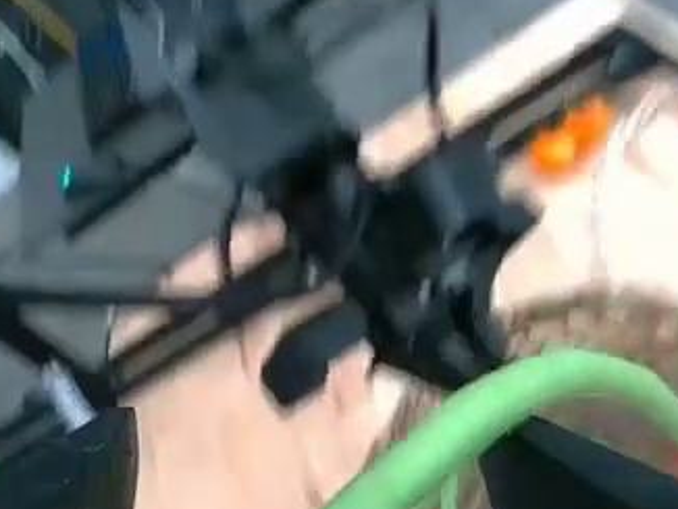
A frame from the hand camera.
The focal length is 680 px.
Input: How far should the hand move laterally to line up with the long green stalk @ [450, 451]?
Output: 1.4 centimetres to the right.
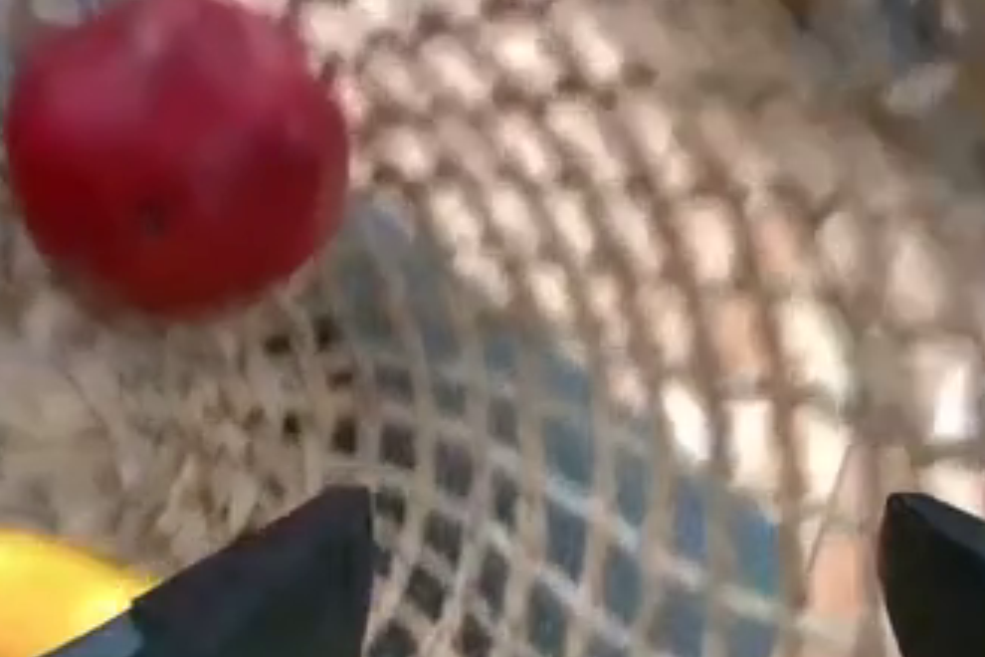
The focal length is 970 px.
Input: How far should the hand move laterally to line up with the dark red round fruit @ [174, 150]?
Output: 9.3 centimetres to the left.
